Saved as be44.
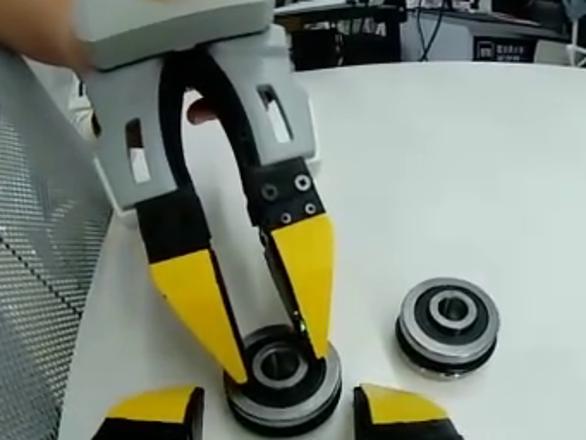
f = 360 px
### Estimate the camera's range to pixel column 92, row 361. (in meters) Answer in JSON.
{"estimate_m": 0.144}

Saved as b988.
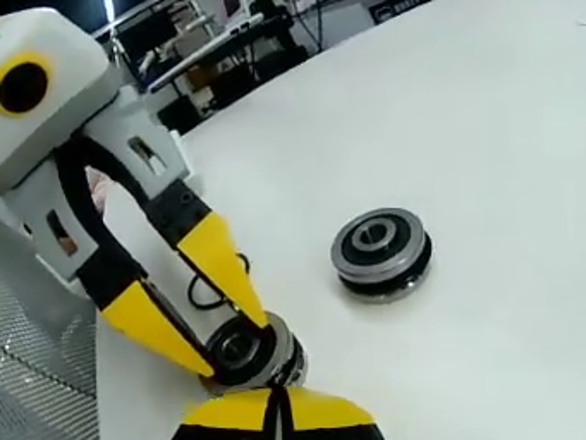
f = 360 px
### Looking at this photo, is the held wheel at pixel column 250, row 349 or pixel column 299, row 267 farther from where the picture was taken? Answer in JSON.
{"estimate": "pixel column 299, row 267"}

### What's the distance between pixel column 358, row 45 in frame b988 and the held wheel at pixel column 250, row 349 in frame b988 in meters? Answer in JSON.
{"estimate_m": 0.580}

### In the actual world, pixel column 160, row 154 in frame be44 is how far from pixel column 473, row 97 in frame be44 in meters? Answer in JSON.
{"estimate_m": 0.430}

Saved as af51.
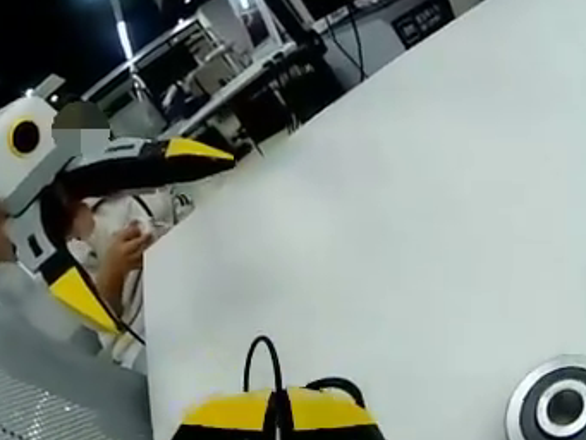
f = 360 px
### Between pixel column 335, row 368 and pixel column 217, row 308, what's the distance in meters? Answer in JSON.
{"estimate_m": 0.136}

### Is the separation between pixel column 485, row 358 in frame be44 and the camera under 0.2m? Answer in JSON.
{"estimate": true}

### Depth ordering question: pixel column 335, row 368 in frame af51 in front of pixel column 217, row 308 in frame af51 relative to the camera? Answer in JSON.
{"estimate": true}

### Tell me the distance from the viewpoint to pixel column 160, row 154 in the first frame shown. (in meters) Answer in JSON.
{"estimate_m": 0.120}

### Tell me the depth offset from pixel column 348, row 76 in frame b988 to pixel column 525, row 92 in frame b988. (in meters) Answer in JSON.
{"estimate_m": -0.213}

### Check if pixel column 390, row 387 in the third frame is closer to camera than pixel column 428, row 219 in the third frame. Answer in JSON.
{"estimate": true}

